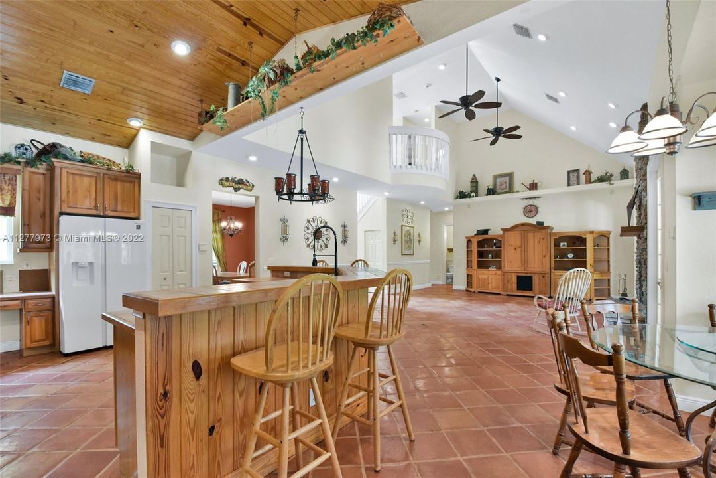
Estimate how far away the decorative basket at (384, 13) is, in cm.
219.3
